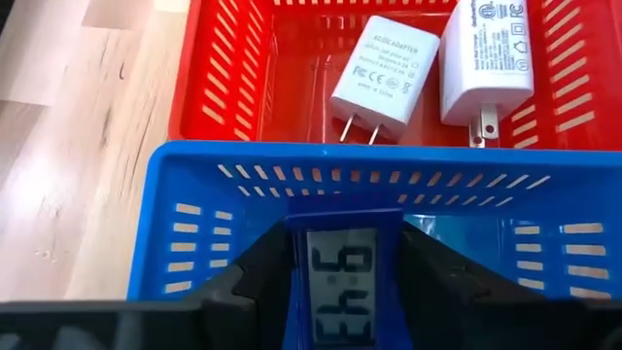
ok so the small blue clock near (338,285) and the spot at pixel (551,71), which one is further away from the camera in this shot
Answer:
the spot at pixel (551,71)
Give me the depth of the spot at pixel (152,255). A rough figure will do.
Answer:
~10 centimetres
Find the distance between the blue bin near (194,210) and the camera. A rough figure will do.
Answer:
~12 centimetres
